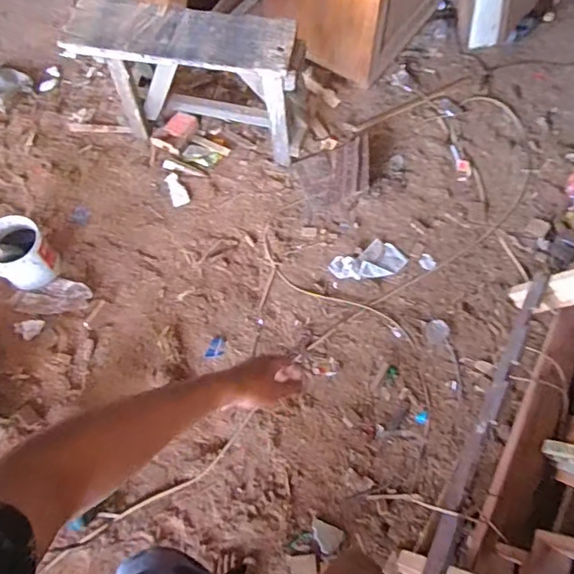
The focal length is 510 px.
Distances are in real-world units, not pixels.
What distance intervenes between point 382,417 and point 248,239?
784mm

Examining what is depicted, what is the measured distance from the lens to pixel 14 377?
160.8cm

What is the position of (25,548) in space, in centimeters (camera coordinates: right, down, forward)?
(-17.0, 17.0, 33.2)

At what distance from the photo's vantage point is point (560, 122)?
7.211ft

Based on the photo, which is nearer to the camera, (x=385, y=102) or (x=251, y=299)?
(x=251, y=299)

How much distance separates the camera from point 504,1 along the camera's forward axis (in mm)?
2228

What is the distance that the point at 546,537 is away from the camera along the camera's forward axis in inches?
48.31

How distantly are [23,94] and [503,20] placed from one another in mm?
2145

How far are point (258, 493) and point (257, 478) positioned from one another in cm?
4.3

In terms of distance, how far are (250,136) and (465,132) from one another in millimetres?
902

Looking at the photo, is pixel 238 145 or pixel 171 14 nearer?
pixel 171 14

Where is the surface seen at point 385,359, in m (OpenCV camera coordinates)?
(0.331, 0.244, 1.723)

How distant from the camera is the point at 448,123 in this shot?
7.103ft

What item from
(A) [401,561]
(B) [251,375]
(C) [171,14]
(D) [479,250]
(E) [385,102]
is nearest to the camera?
(B) [251,375]

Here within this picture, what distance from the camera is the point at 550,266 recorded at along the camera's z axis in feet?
6.23

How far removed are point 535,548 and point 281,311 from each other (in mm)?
996

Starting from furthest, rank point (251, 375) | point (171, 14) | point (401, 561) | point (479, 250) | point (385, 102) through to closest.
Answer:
point (385, 102) → point (479, 250) → point (171, 14) → point (401, 561) → point (251, 375)

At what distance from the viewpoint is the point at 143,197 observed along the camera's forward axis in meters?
1.97

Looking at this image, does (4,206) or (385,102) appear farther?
(385,102)

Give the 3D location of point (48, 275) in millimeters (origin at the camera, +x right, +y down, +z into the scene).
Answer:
(-810, -38, 1732)

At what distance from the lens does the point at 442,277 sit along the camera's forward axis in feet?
6.11

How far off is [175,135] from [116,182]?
0.974ft

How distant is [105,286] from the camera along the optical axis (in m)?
1.77
